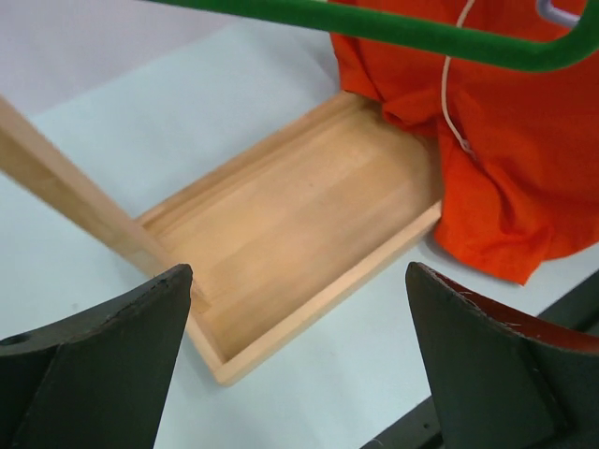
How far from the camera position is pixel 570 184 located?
1.335 ft

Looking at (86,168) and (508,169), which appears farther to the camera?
(86,168)

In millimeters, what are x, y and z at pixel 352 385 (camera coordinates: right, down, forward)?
(57, 182, 419)

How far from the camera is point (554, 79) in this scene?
36.5 centimetres

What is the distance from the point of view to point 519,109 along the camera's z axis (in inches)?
15.95

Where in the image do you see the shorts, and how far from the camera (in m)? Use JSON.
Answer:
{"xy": [505, 168], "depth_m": 0.442}

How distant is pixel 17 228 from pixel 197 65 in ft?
1.286

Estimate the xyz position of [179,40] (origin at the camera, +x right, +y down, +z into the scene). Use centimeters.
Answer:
(-23.0, -34.8, 67.5)

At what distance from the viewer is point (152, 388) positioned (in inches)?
4.30

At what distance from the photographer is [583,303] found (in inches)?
17.29

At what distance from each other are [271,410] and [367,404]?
10.8 centimetres

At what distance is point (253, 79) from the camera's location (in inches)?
24.79

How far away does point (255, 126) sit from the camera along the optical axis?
0.585 metres

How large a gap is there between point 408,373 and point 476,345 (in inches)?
14.54

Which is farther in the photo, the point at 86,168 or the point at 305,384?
the point at 86,168

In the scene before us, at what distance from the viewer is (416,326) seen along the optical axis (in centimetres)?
13.5

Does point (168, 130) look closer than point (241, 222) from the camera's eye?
No

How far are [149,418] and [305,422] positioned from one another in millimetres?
343
